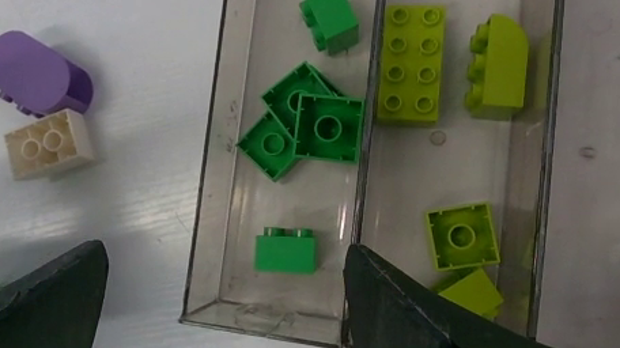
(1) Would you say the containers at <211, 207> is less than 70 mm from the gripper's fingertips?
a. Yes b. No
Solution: b
